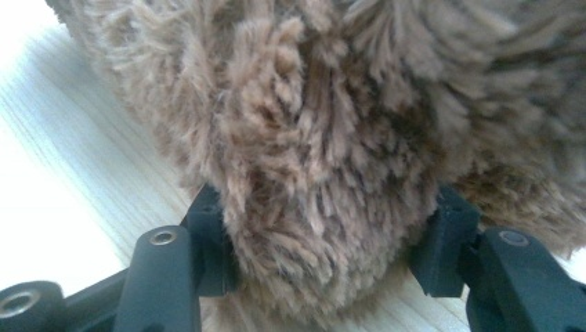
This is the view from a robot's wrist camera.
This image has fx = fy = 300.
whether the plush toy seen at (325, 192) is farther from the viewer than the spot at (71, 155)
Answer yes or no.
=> No.
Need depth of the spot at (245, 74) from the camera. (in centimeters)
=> About 6.3 centimeters from the camera.
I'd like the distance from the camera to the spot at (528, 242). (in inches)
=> Estimated at 2.5 inches.
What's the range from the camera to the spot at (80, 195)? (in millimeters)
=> Its depth is about 129 millimeters.
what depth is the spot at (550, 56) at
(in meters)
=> 0.051 meters, roughly.
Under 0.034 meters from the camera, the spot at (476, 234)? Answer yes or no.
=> No.
